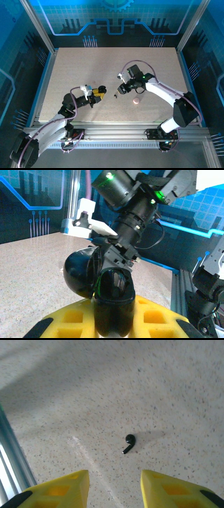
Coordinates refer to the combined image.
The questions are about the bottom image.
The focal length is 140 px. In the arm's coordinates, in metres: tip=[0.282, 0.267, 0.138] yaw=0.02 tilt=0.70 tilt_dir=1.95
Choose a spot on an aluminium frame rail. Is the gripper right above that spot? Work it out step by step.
Aluminium frame rail: pixel (10, 455)
Where the gripper would land: (137, 462)
Error right in the picture ≈ -0.278 m
Error up in the picture ≈ 0.010 m
Picture right, in the arm's axes = (cos(yaw), sin(yaw)) = (cos(0.02), sin(0.02)) = (1.000, 0.020)
Picture up, in the arm's axes = (-sin(yaw), cos(yaw)) = (-0.020, 1.000)
Move = error right × picture right + error up × picture up = -0.278 × (1.000, 0.020) + 0.010 × (-0.020, 1.000) = (-0.278, 0.004) m
Goal = tip + move = (0.282, 0.267) + (-0.278, 0.004) = (0.004, 0.271) m
Length of the move = √((-0.278)² + 0.004²) = 0.278 m
Lined up (within 0.02 m)? 0.278 ≥ 0.02, so no
